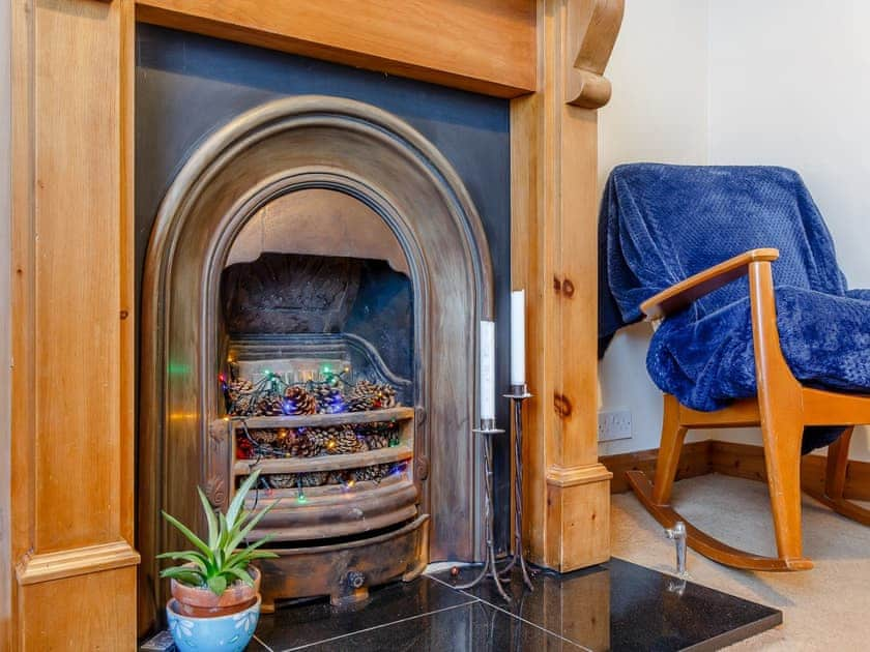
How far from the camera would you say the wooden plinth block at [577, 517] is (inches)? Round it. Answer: Its depth is about 83in.
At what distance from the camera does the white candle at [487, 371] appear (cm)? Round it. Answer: The depth is 193cm.
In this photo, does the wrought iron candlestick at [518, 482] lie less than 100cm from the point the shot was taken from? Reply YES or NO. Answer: NO
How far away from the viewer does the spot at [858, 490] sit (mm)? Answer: I'd estimate 2647mm.
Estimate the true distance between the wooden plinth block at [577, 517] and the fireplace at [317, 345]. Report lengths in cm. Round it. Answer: My estimate is 60cm.
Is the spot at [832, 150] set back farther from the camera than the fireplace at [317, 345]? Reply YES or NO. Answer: YES
